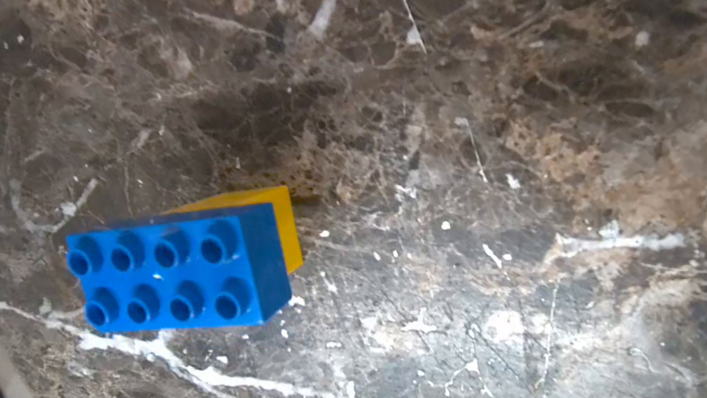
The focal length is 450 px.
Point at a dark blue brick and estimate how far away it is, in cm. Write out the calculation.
Position in the image: (182, 269)
Edges: (81, 283), (284, 261)
Apparent size = √((284 − 81)² + (283 − 261)²) = 204 px
True size ≈ 6.5 cm
Distance from the camera = focal length × true size / apparent size = 450 × 6.5 / 204 = 14.3 cm
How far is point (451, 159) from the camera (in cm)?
16.4
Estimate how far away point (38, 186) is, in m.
0.213
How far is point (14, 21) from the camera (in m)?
0.191
